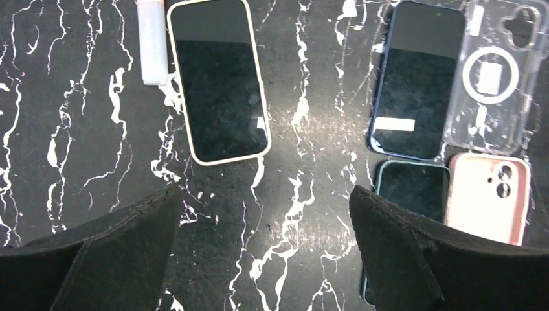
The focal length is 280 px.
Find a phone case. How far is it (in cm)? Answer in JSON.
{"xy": [489, 197], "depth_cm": 27.7}
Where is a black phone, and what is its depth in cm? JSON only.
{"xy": [212, 40], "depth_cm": 25.4}
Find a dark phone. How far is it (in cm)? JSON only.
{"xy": [428, 26], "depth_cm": 26.6}
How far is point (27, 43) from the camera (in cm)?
25.9
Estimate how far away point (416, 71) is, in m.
0.268
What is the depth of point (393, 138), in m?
0.269
